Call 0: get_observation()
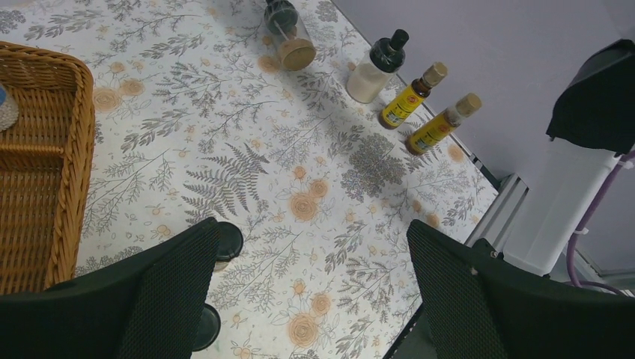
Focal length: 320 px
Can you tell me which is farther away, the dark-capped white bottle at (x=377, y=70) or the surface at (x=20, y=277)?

the dark-capped white bottle at (x=377, y=70)

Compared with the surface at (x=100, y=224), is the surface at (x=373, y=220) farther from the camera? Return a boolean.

true

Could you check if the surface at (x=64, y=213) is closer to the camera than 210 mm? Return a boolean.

false

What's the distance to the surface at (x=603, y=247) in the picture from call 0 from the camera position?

roughly 673 mm

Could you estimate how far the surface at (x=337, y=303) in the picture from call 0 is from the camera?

roughly 453 mm

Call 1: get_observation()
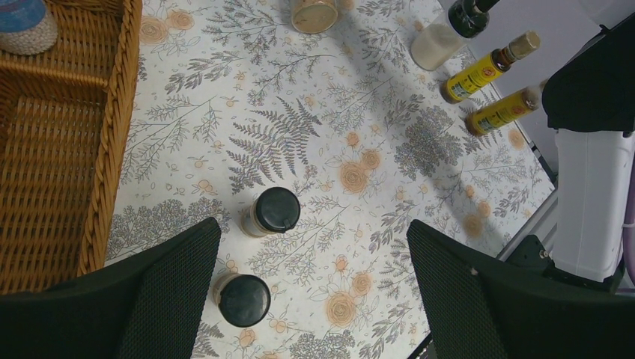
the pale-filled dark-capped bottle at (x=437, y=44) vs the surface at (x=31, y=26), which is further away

the pale-filled dark-capped bottle at (x=437, y=44)

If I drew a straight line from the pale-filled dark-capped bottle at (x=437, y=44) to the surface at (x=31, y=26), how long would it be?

roughly 500 mm

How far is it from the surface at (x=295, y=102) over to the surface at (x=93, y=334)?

roughly 401 mm

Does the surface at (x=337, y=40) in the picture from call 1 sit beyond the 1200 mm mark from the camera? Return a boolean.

false

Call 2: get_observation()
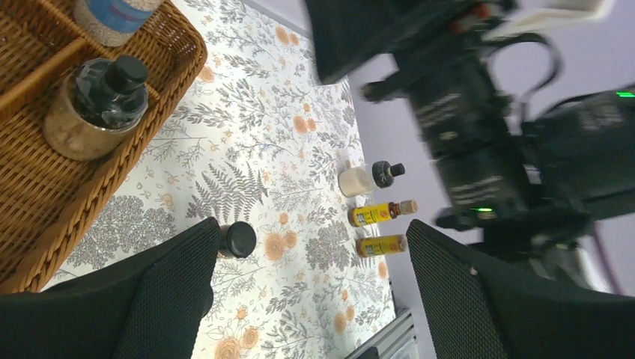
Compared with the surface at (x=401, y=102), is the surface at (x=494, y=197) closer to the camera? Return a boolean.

true

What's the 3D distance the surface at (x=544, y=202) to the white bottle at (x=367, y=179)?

roughly 491 mm

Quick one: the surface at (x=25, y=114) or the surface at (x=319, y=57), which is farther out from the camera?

the surface at (x=25, y=114)

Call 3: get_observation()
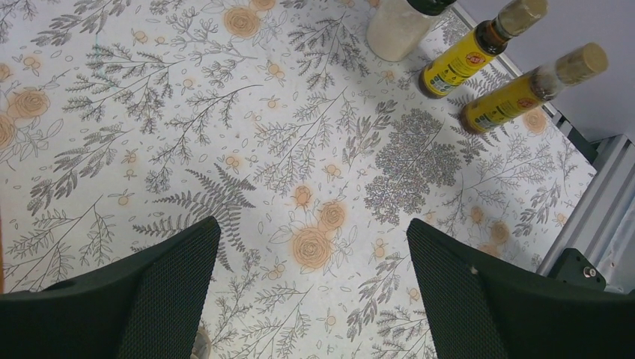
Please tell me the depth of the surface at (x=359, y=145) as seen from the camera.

roughly 374 mm

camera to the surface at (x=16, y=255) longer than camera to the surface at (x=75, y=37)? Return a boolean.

false

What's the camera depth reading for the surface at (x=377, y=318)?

roughly 345 mm

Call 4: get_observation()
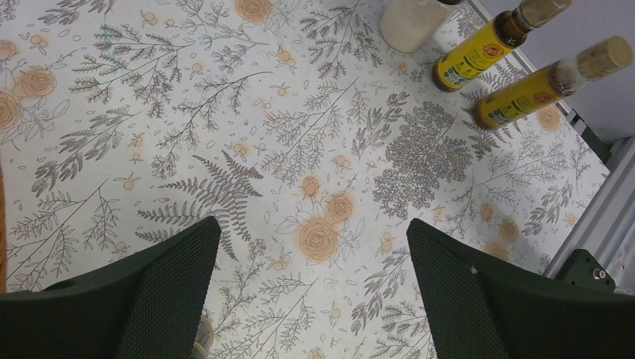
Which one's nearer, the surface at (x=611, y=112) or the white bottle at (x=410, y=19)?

the white bottle at (x=410, y=19)

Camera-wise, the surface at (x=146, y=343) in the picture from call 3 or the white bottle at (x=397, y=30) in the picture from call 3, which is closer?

the surface at (x=146, y=343) in the picture from call 3

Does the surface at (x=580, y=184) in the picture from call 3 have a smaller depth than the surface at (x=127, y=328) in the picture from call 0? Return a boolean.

false

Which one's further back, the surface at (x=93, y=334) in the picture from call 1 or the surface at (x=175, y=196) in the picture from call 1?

the surface at (x=175, y=196) in the picture from call 1

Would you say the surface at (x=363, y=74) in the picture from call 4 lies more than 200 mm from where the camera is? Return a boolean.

true

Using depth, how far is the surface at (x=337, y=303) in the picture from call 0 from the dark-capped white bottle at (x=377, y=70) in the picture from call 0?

roughly 378 mm

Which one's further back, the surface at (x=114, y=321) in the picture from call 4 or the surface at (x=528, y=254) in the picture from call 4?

the surface at (x=528, y=254) in the picture from call 4

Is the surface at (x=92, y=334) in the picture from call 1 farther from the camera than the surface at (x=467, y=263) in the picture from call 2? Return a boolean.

false

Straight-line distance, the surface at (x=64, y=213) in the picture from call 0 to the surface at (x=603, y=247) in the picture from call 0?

roughly 932 mm

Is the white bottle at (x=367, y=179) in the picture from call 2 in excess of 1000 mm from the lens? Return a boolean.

false

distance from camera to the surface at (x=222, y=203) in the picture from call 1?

roughly 371 mm

